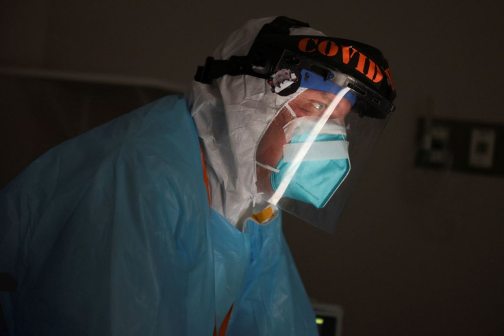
Question: Longest side of the black headband of face shield @ 283,42 — how long in millimeters? No need to be exact. Tell me briefly.
Answer: Maybe 273 mm.

Question: Can you tell how far the black headband of face shield @ 283,42 is from the camera in millimeters? No need to be exact. Tell me briefly.
Answer: About 817 mm.

Question: If I drew a straight line from the white protective hood @ 236,126 to the black headband of face shield @ 283,42, how long would it be in millimeters? No need to be exact. Tell me briefly.
Answer: My estimate is 143 mm.

Question: Please tell me how long the wall switch plate @ 482,148 is. Measure in millimeters. No need to be exact. Tell me briefly.
Answer: It measures roughly 90 mm.

Question: Estimate how far the face shield @ 304,118 lies from the teal surgical mask @ 314,161 in the physical scene. Measure in millimeters. No need to be exact. Tell me briefly.
Answer: Roughly 71 mm in a straight line.

Question: Tell me the distance from the viewpoint to the teal surgical mask. Measure in millimeters. No need to be exact. Tell me briefly.
Answer: Maybe 859 mm.

